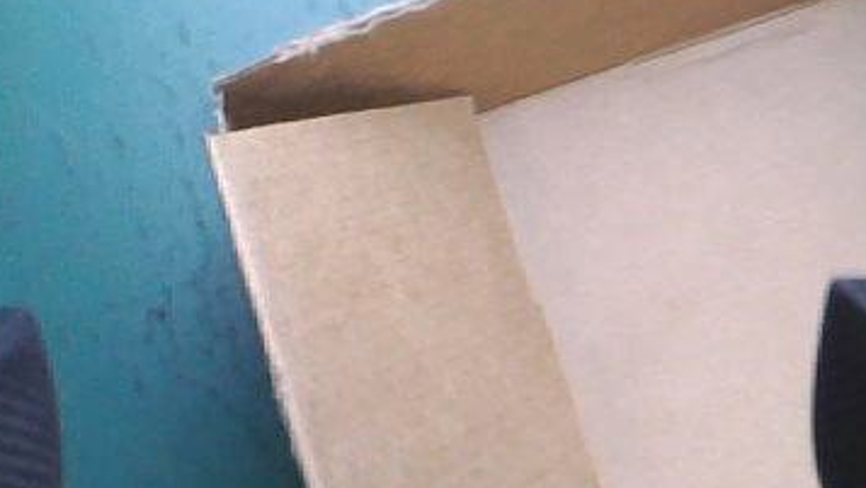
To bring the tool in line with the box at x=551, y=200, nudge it right.
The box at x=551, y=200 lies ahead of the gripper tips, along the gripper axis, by 22.6 cm.
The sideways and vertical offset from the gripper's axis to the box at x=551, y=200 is 4.1 cm right and 9.6 cm down.
